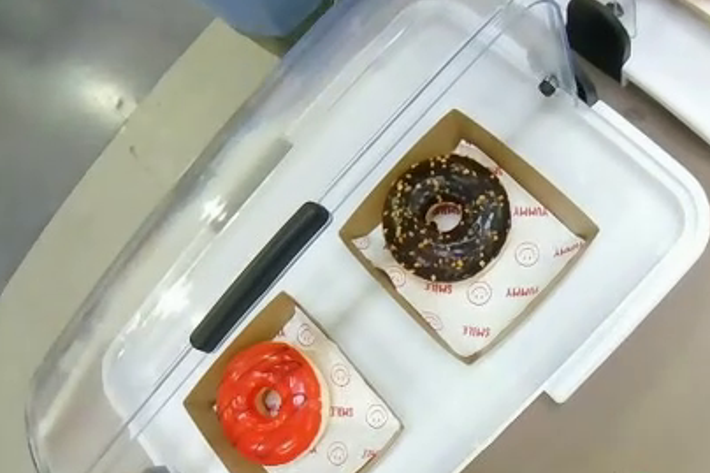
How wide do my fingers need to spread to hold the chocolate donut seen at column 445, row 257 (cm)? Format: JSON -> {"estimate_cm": 9.0}
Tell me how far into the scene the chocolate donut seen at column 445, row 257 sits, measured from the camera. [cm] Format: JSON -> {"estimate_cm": 44.3}
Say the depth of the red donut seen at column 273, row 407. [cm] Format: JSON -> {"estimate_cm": 47.5}
